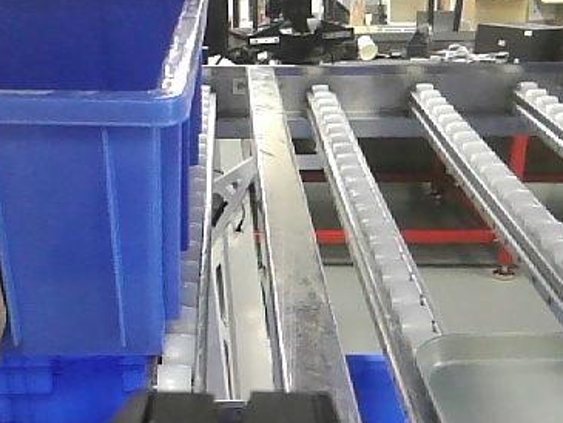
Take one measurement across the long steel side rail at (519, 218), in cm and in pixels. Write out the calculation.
Real size ≈ 4.8 cm
Endpoints: (500, 236), (538, 201)
Size in pixels = √((538 − 500)² + (236 − 201)²) = 52 px
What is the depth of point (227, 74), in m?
1.128
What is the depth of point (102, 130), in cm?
40.5
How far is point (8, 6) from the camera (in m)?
0.781
